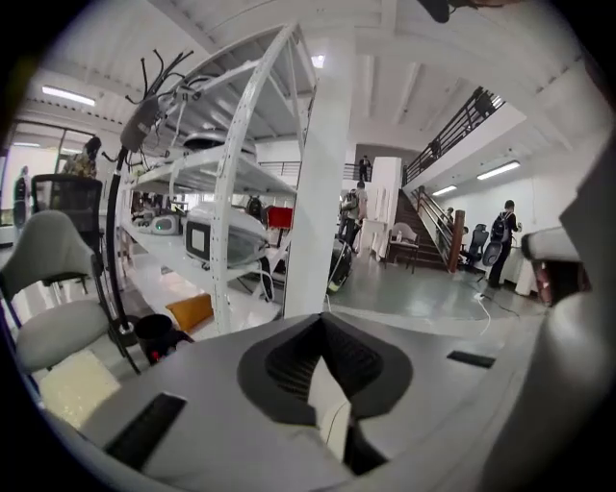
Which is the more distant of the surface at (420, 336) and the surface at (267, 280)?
The surface at (267, 280)
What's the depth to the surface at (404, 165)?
512.3 centimeters
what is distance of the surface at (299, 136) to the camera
70.2 centimeters
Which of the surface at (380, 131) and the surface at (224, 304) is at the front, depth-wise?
The surface at (224, 304)
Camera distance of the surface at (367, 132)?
494.8 centimeters
